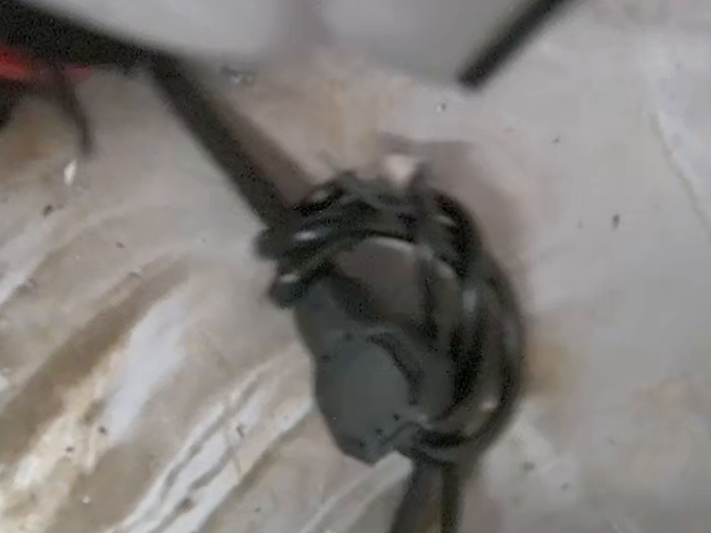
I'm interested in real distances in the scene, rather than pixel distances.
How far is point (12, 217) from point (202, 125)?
3.0 centimetres

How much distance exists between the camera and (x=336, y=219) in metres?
0.099

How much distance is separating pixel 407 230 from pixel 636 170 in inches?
1.32

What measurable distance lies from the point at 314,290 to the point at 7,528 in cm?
5.4

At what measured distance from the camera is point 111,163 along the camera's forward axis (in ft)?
0.347

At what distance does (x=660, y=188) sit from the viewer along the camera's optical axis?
100 millimetres

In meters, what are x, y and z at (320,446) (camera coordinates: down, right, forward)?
(0.024, -0.005, 0.097)

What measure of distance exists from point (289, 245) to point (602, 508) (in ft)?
0.182

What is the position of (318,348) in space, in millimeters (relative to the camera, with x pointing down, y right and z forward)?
(11, -5, 97)

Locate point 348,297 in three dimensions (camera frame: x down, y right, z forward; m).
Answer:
(0.004, -0.001, 0.096)

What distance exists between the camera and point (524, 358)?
3.82 inches

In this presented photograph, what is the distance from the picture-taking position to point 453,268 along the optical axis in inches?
3.77

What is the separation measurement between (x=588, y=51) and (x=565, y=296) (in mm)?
33

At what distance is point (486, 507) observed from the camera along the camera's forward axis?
94 mm

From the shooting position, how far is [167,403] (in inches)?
3.92

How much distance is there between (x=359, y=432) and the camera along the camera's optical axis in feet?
0.304

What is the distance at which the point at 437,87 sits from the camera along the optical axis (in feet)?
0.342

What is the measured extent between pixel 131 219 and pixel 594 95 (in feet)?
0.223
